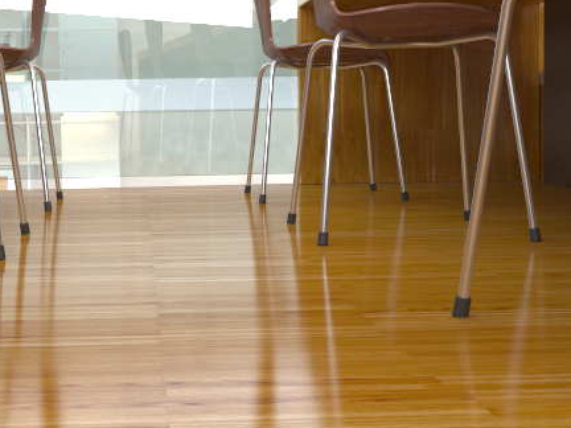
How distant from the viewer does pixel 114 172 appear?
367cm

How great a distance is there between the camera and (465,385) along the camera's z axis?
97 cm

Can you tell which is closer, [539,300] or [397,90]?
[539,300]

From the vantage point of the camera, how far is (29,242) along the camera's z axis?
206 cm

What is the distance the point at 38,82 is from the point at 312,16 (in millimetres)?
883

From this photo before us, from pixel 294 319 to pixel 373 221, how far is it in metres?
1.17

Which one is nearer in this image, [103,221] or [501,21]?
[501,21]

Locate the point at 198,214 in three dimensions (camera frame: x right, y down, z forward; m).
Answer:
(-0.19, 0.00, 2.63)

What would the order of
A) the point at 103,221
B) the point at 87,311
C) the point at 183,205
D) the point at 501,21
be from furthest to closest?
the point at 183,205 > the point at 103,221 > the point at 87,311 > the point at 501,21

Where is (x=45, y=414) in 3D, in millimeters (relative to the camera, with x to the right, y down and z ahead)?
(-178, 149, 863)

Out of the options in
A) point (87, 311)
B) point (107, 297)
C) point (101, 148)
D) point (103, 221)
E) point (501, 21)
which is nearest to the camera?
point (501, 21)

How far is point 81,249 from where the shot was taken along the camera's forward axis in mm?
1955

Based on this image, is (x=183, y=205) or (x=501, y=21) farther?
(x=183, y=205)

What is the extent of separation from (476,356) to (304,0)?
260cm

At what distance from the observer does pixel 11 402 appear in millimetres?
899

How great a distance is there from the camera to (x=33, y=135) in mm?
3606

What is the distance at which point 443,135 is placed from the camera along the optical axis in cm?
378

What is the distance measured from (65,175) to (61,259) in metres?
1.87

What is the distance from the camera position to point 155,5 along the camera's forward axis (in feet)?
12.0

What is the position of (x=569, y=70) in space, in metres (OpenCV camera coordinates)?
(0.81, -0.41, 3.45)

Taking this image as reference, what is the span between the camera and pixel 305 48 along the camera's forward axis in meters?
2.96

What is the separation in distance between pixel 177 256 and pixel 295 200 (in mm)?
578

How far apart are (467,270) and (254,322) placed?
23cm
